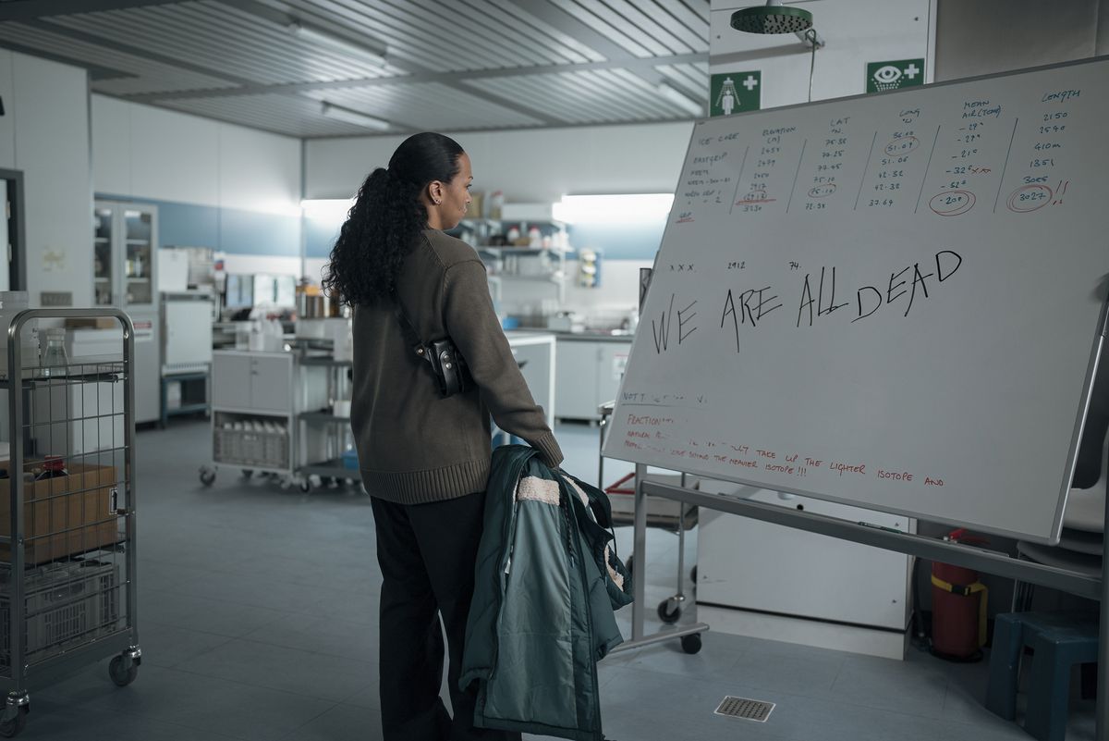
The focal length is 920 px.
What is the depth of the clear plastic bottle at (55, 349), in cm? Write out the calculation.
Edge pixels: (52, 327), (54, 377)
True size: about 14.6 cm
Size in the image = sqrt((54 - 52)^2 + (377 - 327)^2) = 50 px
Depth = focal length * true size / size in the image = 920 * 14.6 / 50 = 268.6 cm
